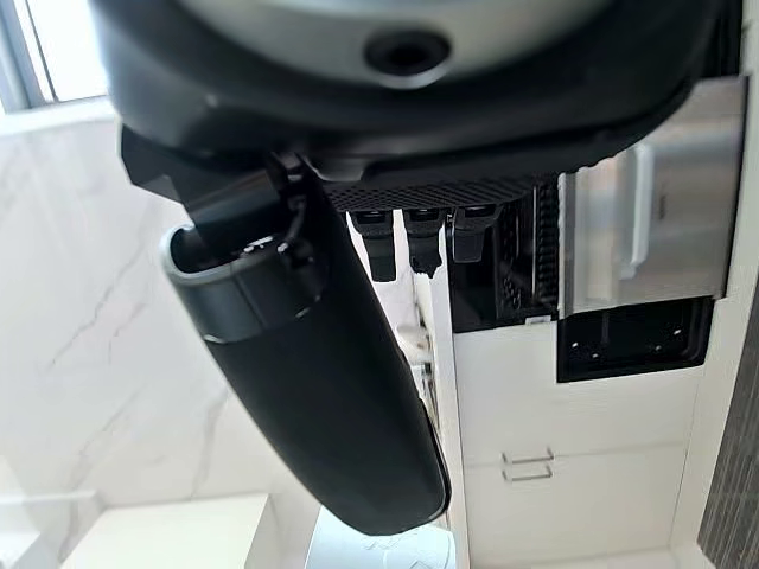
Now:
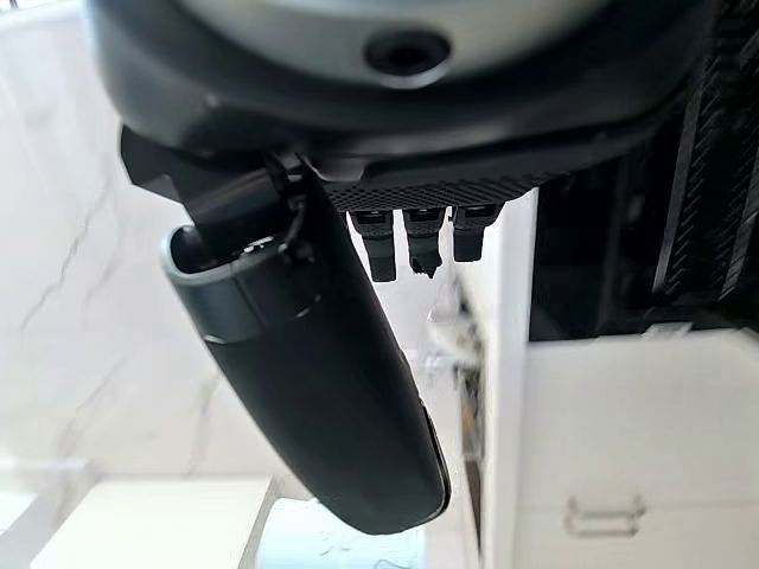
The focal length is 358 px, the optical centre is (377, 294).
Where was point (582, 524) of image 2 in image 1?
[513, 473]
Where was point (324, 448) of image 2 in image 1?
on the gripper
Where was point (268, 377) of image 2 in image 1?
on the gripper
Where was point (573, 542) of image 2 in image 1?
[511, 493]
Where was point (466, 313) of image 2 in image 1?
[425, 330]
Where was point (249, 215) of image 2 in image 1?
on the gripper
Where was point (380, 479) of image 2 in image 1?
on the gripper
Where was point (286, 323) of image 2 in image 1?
on the gripper
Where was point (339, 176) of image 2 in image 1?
on the gripper
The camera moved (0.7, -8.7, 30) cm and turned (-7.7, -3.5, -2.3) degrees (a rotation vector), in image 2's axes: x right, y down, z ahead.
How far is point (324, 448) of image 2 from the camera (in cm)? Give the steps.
In image 1: it moves with the camera, so can't triangulate
Depth by eye ≈ 8.0 cm
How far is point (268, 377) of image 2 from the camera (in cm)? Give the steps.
In image 1: it moves with the camera, so can't triangulate
Depth by eye ≈ 7.0 cm
